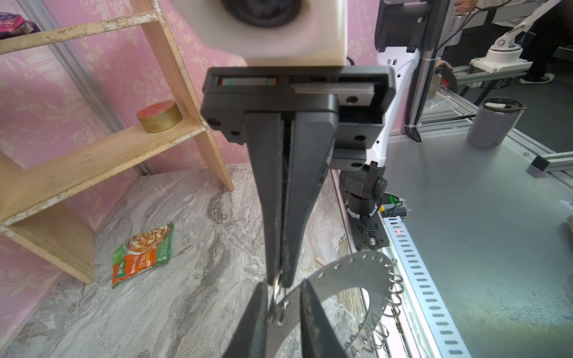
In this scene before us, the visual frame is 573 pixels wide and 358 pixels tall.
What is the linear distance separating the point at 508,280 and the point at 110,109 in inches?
42.94

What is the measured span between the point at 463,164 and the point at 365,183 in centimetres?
38.0

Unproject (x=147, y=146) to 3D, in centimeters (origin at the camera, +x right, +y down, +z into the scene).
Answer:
(-31.1, -6.2, 45.7)

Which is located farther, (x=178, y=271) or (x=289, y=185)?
(x=178, y=271)

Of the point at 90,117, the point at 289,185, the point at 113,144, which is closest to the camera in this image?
the point at 289,185

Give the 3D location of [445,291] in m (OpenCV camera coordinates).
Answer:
(0.284, 0.191, 0.353)

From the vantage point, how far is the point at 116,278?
0.463 metres

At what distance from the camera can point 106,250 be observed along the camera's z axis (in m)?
0.538

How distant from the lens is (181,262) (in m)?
0.475

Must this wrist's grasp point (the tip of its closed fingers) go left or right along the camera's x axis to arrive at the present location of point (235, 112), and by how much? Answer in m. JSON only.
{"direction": "left", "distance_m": 0.024}

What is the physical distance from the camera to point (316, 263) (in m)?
0.426

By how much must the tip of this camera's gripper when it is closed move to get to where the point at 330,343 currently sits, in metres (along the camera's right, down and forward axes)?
(0.015, -0.004, -0.034)

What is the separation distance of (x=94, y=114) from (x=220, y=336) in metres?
0.736

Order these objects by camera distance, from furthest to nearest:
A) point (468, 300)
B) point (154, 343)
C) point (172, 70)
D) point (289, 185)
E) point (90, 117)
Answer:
point (90, 117)
point (172, 70)
point (154, 343)
point (468, 300)
point (289, 185)

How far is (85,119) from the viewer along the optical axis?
0.622 metres

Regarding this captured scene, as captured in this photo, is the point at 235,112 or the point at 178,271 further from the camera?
the point at 178,271

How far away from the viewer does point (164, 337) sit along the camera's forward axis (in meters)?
0.369

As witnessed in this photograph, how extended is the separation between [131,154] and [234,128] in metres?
0.451

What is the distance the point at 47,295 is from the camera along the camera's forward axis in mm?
468

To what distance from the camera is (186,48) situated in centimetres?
57.4

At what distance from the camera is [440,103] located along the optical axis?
81.7 centimetres

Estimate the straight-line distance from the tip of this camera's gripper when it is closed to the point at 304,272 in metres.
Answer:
0.352

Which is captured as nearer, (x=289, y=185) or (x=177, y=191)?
(x=289, y=185)

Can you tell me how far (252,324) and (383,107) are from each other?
0.111 meters

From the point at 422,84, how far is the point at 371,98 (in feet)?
2.156

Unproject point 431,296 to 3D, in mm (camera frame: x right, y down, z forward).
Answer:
(258, 197, 352)

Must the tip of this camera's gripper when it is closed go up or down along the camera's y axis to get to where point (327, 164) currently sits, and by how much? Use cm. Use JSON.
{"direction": "up", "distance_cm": 5.6}
